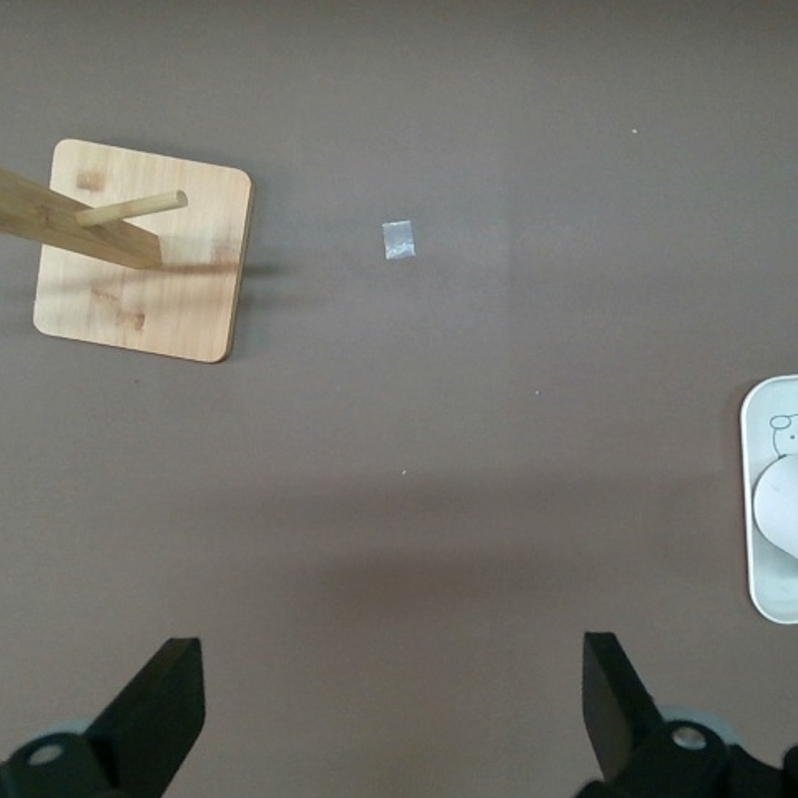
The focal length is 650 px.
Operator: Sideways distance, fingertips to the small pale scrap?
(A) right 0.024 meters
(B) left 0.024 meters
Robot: B
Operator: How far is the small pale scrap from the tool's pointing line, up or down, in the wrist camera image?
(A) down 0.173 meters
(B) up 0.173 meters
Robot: B
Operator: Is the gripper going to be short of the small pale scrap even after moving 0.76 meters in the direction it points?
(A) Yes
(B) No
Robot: B
